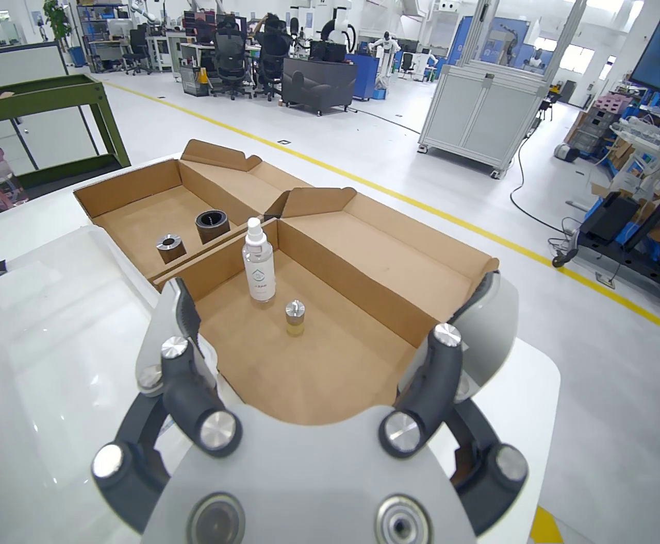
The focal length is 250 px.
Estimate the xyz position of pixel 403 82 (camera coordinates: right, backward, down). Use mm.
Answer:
(1936, -5574, -4214)

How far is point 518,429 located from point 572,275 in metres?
1.715

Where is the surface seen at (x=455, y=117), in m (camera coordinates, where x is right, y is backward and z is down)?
(1.228, -2.159, -1.321)

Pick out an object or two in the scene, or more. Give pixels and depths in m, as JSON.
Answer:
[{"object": "bottle", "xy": [260, 268], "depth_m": 0.326}]

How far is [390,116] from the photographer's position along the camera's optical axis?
142.20 inches

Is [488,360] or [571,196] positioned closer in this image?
[488,360]

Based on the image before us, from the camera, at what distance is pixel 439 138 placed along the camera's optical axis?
7.692 ft

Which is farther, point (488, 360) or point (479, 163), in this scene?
point (479, 163)

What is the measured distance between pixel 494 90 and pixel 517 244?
1.335 m

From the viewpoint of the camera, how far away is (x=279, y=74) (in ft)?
11.851

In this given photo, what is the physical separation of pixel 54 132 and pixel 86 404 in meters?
2.124

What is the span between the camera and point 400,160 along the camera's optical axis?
2403 millimetres

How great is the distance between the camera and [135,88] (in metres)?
3.721

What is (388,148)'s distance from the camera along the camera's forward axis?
2640 mm

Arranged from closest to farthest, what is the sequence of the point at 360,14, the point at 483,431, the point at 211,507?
the point at 211,507 < the point at 483,431 < the point at 360,14

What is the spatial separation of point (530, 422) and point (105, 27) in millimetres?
7224

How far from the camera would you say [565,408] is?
84.6 cm

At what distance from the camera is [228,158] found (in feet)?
2.128
